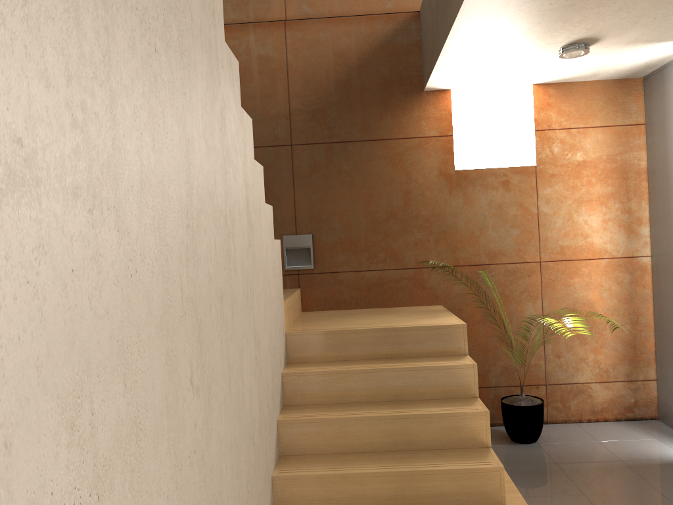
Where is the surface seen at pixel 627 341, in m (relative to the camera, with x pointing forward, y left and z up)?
(4.31, -2.16, -0.66)

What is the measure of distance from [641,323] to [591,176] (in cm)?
115

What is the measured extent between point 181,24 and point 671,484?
338cm

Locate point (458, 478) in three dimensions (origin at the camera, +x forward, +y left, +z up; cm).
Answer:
(262, -55, -102)

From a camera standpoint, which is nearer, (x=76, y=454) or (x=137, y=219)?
(x=76, y=454)

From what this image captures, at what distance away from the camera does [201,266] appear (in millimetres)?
1647

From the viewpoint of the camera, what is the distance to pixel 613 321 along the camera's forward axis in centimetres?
431

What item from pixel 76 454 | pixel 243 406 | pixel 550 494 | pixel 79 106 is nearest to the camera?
pixel 76 454

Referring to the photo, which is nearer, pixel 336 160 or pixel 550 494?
pixel 550 494

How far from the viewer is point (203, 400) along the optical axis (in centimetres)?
160

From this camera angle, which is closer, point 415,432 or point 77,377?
point 77,377

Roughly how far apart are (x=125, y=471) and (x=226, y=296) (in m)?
0.91

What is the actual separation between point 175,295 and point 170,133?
398mm

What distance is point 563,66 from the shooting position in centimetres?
388

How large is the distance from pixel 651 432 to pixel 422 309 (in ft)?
5.88

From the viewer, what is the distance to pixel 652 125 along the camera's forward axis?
418 cm

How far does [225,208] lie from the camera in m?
2.00

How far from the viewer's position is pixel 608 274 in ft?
14.1

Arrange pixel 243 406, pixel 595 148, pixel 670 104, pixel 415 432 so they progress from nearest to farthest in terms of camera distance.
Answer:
pixel 243 406, pixel 415 432, pixel 670 104, pixel 595 148

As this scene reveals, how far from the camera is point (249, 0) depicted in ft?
14.7

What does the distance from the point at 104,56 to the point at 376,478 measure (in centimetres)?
218

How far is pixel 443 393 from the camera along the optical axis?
10.2 feet

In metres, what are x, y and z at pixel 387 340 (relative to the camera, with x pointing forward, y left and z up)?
(3.38, -0.29, -0.51)
